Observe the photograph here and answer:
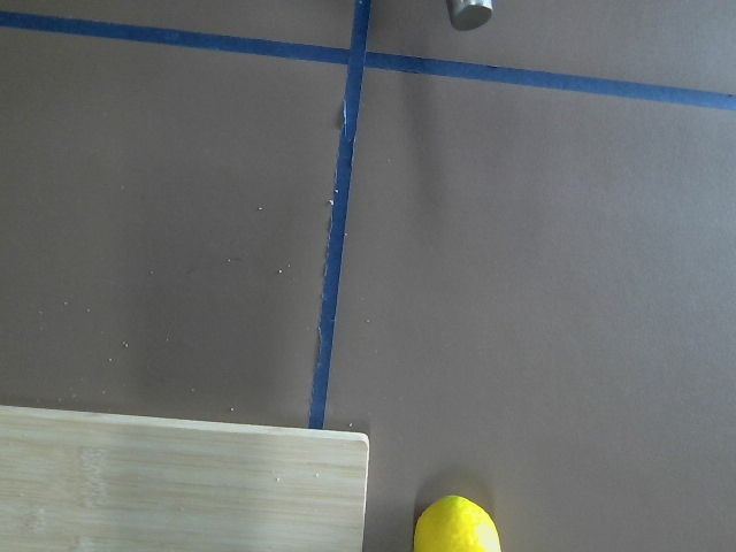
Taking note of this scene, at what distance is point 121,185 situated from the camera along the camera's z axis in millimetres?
350

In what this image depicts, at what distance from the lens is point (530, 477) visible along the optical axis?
356mm

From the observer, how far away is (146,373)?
0.351m

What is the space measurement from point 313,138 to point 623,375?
26.1 cm

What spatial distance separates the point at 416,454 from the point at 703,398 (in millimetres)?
197

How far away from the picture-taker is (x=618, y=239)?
0.355m

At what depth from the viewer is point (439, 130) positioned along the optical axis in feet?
1.156

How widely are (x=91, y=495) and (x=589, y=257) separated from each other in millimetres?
358

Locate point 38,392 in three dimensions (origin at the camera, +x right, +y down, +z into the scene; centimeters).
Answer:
(-21.8, 7.8, 34.9)

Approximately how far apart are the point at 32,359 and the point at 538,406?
33.6 centimetres

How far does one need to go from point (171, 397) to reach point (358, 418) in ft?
0.406

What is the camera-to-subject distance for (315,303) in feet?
1.156

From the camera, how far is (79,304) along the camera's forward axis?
1.148 feet

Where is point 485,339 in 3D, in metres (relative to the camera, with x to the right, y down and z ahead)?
(0.078, 0.044, 0.354)

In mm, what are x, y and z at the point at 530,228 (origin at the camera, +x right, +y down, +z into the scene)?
(107, -31, 354)

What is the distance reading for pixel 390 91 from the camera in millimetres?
352

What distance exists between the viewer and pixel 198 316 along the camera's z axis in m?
0.351

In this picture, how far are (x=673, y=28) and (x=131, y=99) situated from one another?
363mm
